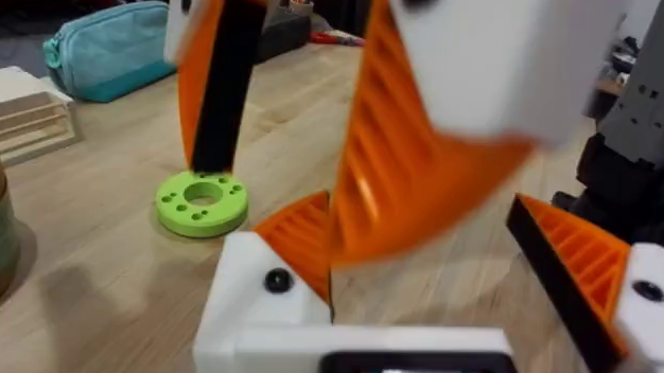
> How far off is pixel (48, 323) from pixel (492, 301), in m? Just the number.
0.372
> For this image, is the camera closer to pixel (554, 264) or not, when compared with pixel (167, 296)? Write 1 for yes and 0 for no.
1
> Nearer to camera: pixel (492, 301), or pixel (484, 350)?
pixel (484, 350)
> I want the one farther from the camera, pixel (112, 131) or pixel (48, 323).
pixel (112, 131)
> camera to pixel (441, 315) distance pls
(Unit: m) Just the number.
0.348
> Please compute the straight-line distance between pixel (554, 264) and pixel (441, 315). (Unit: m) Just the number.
0.265
